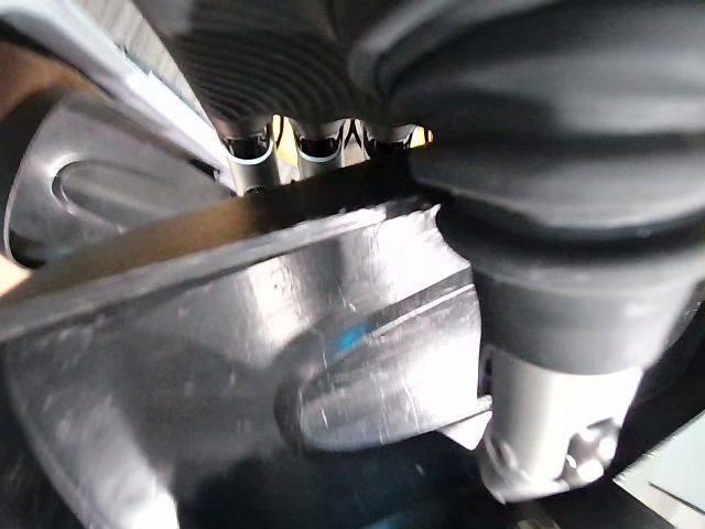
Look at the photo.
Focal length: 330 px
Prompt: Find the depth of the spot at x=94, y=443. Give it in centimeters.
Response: About 10.6 cm.

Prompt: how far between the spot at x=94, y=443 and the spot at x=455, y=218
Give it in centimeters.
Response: I get 13.0 cm.

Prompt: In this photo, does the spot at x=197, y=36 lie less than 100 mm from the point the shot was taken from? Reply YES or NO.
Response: YES.

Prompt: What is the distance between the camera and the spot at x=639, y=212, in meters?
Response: I'd say 0.050 m.

